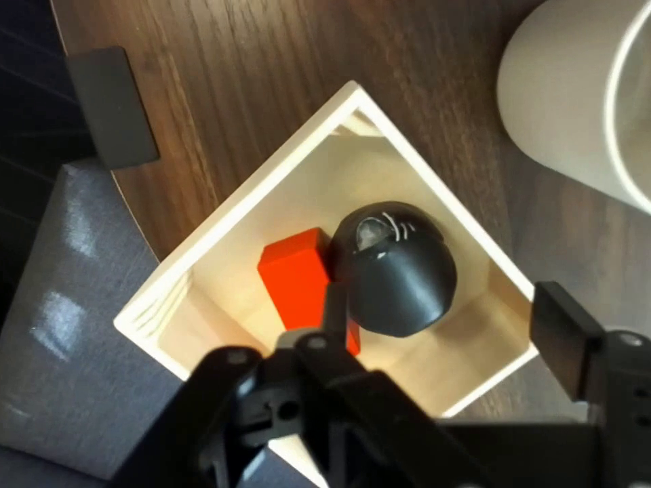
Tell me the distance from the viewpoint to the pale grey mug at (559, 114). Report lengths in cm. Roughly is fine.
=> Roughly 16 cm.
Compared with the wooden box at (245, 200), is pixel (367, 32) closer to the camera?
=> Nope.
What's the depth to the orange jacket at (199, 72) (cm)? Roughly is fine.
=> No orange jacket in this image.
If I'm looking through this camera, how far away is the red block at (296, 274) (cm)? Roughly is fine.
=> Roughly 23 cm.
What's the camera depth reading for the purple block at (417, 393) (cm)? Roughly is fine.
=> Not in view.
Find the brown table. Give the pixel, then the depth in cm.
=> (241, 81), 23 cm
how far pixel (262, 205) from pixel (350, 385)
Report lengths in cm. Roughly is fine.
=> Roughly 16 cm.
